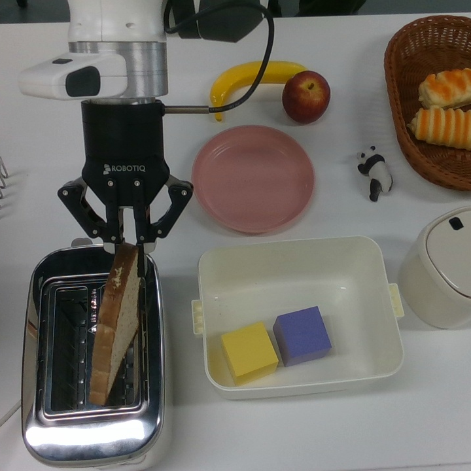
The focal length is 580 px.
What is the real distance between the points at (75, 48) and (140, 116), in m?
0.080
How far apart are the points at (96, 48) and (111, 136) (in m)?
0.076
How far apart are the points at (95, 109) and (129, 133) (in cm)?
3.7
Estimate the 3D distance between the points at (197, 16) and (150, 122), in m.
0.122
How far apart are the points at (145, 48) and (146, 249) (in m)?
0.196
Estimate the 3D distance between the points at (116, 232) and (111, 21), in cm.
19.8
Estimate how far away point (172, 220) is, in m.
0.574
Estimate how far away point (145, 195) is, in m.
0.564
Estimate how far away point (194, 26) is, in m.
0.579
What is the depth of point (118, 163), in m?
0.557
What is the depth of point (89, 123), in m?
0.532
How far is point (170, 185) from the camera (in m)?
0.571
